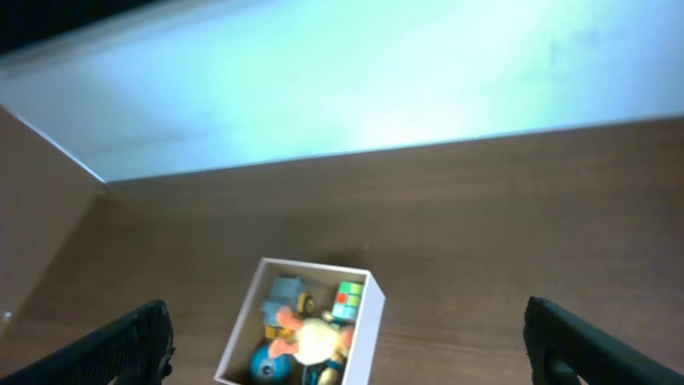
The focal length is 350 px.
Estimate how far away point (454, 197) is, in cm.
65.5
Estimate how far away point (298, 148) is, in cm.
82.2
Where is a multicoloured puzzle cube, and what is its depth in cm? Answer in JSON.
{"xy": [347, 299], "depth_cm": 53.5}
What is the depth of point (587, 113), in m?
0.635
